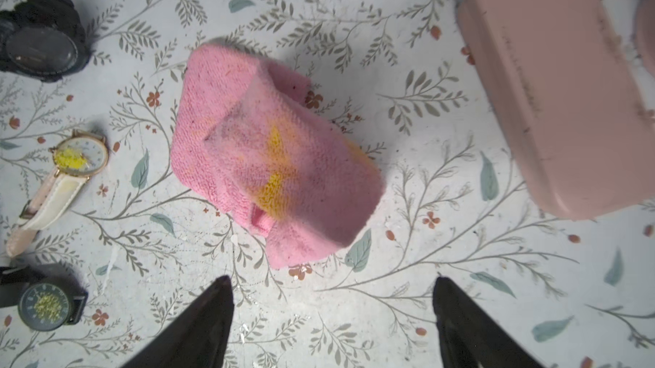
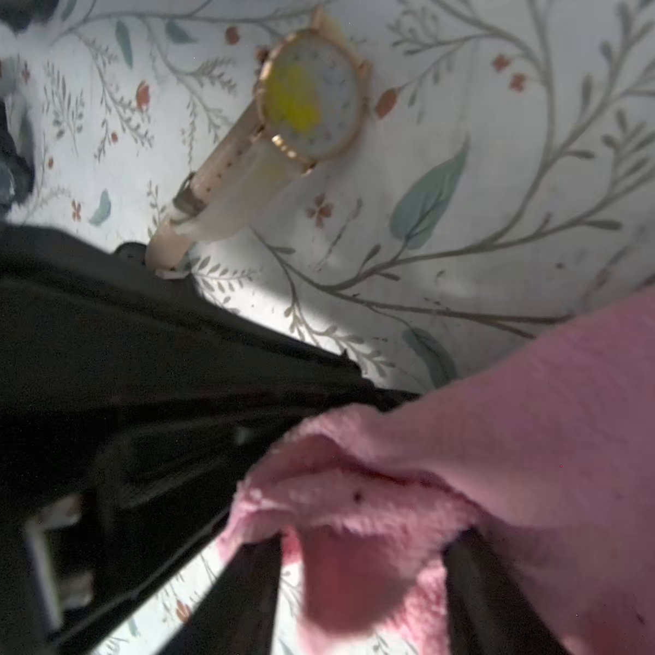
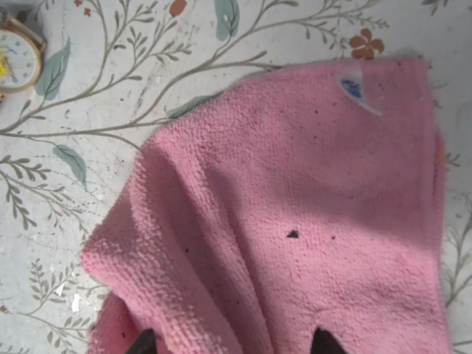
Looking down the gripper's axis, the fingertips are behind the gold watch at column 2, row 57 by 3.8 inches.
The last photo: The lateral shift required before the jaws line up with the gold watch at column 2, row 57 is 4.7 inches left.
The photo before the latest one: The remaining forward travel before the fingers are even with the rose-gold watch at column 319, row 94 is 2.4 inches.
